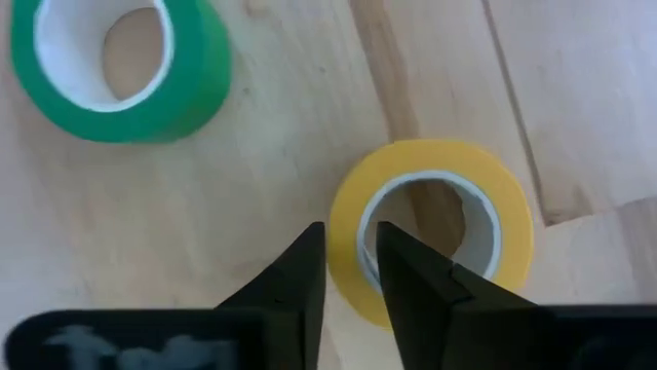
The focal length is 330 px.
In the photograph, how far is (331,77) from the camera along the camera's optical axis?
0.12m

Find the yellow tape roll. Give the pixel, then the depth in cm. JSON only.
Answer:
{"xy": [482, 185], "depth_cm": 9.6}

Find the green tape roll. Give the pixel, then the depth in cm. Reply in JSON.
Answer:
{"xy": [175, 98], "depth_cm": 10.3}

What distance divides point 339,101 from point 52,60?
93mm

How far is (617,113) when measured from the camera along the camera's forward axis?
115 mm

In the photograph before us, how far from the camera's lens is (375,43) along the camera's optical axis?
0.12m

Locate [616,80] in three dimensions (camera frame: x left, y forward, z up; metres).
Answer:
(-0.100, 0.114, 0.036)

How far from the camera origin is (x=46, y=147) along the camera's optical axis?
12.9 centimetres

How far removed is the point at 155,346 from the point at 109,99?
4.54 inches

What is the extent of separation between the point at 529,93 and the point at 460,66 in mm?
26

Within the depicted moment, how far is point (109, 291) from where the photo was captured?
0.435 ft

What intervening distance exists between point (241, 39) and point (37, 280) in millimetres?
127

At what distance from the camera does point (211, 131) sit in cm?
12.4

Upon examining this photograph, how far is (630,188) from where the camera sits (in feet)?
0.39

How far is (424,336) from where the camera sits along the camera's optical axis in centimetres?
7.1

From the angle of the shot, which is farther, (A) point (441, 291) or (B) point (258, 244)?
(B) point (258, 244)

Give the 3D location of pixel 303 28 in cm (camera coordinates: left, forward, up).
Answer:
(0.9, 11.9, 5.6)

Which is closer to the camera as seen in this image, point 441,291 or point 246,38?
point 441,291
